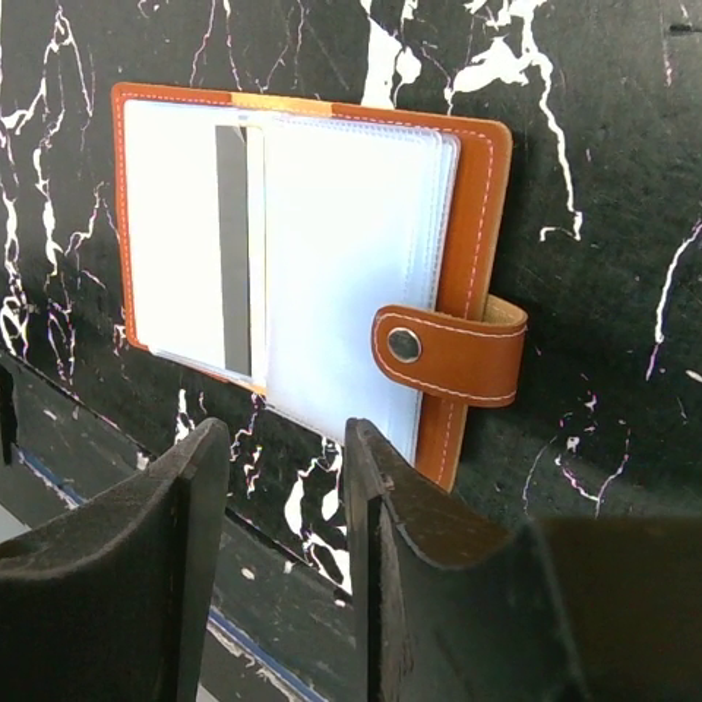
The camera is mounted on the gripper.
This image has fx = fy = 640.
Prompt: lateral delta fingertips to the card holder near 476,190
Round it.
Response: To be in line with the card holder near 476,190, the fingertips should slide 5 cm to the right.

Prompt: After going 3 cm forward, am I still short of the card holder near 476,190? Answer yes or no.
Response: yes

